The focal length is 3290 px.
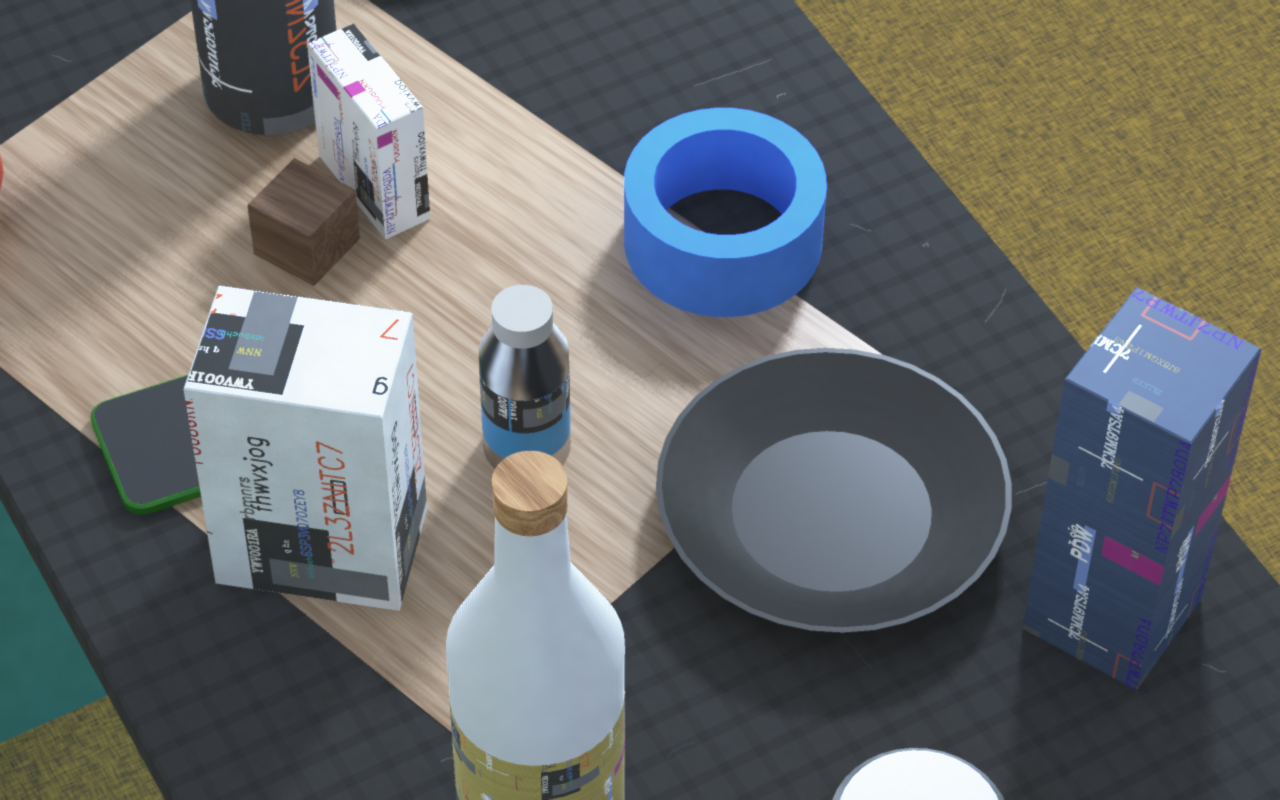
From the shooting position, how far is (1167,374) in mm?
1475

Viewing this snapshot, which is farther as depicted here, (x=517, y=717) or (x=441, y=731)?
(x=441, y=731)

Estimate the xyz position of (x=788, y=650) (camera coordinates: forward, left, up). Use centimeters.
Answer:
(162.0, -7.3, -12.3)

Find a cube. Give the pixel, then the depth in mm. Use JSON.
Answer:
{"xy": [304, 221], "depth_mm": 1738}

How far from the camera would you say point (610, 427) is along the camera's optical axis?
1.705m

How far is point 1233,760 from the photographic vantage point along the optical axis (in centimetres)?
158.1

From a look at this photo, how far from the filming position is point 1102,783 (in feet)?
5.161

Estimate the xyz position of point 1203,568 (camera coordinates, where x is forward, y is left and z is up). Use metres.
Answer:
(1.607, -0.275, -0.082)

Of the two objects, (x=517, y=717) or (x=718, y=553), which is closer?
(x=517, y=717)

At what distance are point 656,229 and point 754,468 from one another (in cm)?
14.1

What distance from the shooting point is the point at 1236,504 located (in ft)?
9.259

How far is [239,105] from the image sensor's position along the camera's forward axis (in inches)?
71.24

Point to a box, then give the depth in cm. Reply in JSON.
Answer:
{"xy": [1137, 485], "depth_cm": 149.5}

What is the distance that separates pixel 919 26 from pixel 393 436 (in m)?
1.719

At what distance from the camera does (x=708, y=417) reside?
1.685 m

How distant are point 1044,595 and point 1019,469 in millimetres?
110

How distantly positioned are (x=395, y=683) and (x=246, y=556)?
97 mm

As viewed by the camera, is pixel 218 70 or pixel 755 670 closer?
pixel 755 670

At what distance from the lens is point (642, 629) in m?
1.627
